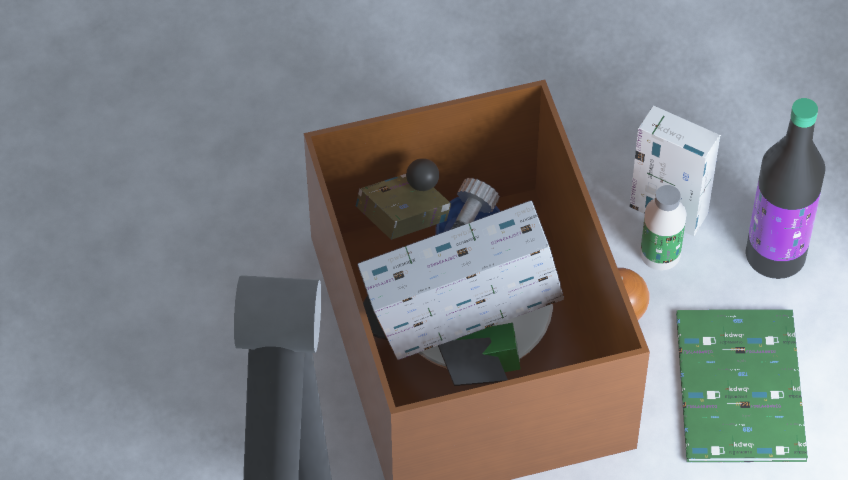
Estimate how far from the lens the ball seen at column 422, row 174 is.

3.01 metres

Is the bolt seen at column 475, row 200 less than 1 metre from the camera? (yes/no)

no

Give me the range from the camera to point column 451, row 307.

2.88 metres

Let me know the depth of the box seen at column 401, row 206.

3.01 metres

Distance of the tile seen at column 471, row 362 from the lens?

2.95 metres

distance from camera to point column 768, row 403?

3.02 metres

